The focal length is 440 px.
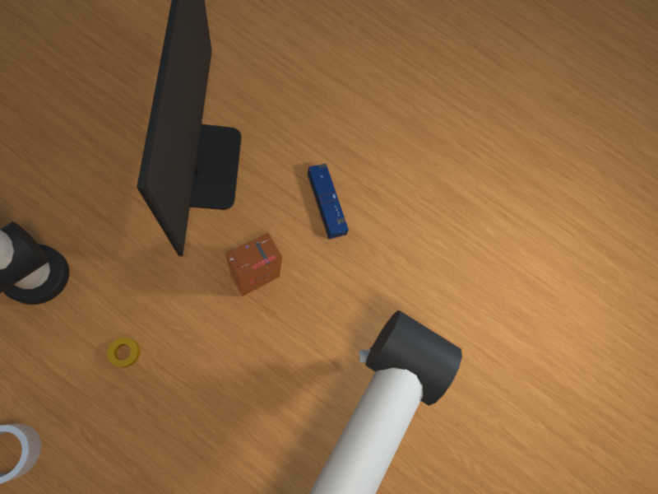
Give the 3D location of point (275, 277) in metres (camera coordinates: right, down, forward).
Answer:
(-0.118, 0.067, 0.984)

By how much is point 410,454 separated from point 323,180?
0.63 metres

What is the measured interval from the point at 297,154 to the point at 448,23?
64.8 cm

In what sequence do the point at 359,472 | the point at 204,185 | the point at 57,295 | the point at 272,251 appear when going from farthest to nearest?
the point at 204,185, the point at 57,295, the point at 272,251, the point at 359,472

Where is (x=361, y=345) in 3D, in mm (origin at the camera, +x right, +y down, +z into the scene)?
(72, 218, 983)

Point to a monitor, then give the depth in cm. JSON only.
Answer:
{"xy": [183, 131], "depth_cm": 81.5}

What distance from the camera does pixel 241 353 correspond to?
941 millimetres

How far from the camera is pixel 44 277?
0.89 meters

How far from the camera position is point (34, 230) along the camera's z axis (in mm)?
960

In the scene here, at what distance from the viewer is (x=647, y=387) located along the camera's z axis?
1047 millimetres

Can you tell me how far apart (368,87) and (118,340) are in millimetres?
874

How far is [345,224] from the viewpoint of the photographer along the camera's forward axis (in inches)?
40.43

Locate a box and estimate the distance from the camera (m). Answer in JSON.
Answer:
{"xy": [327, 201], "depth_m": 1.039}

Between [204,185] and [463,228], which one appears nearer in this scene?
[204,185]

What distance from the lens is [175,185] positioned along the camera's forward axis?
2.565 feet

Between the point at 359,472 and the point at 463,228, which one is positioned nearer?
the point at 359,472

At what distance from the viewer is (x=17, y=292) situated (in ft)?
2.90

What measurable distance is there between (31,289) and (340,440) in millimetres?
700

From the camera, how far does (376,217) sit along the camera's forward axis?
3.561ft
